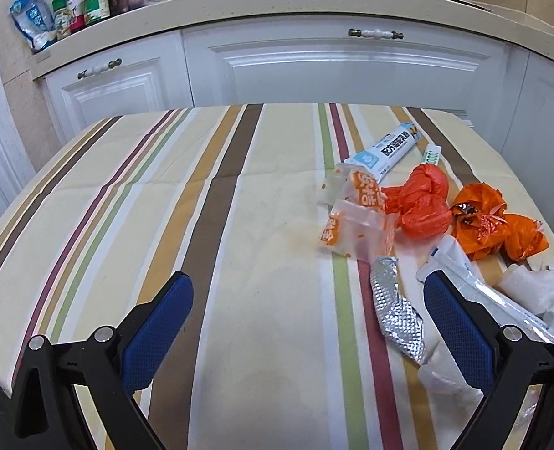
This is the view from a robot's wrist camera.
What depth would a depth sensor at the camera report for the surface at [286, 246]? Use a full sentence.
The depth at the surface at [286, 246] is 23.7 cm.
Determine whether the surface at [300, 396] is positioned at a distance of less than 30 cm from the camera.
yes
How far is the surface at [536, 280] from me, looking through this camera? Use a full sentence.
From where the picture was taken, the surface at [536, 280] is about 13.7 cm away.
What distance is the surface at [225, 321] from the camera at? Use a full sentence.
From the viewpoint of this photo, the surface at [225, 321] is 19.3 cm away.
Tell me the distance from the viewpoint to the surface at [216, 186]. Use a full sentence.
From the lens, the surface at [216, 186] is about 30.3 cm away.
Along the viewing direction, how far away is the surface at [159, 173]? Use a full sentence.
The image puts the surface at [159, 173] at a depth of 33.5 cm.
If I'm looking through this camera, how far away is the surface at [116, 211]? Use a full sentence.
As far as I can tell, the surface at [116, 211] is 28.8 cm from the camera.
